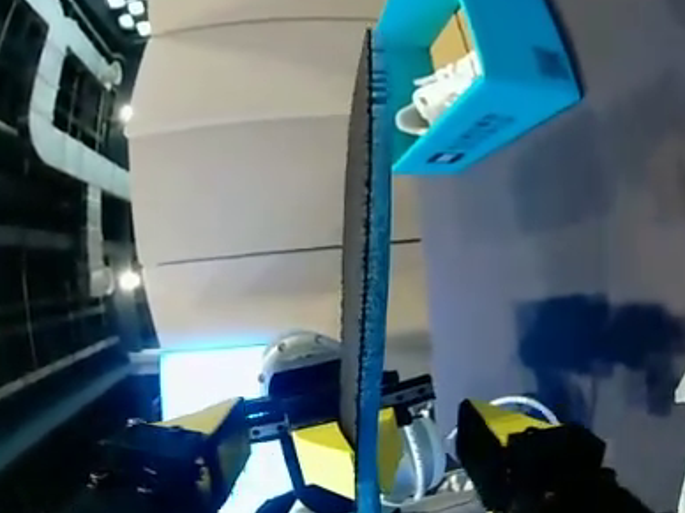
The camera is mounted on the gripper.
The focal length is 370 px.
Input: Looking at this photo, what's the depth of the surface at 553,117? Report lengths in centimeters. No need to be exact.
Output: 40
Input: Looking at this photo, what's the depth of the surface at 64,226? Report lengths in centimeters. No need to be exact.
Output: 443
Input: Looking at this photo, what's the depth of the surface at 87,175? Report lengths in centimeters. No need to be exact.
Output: 492
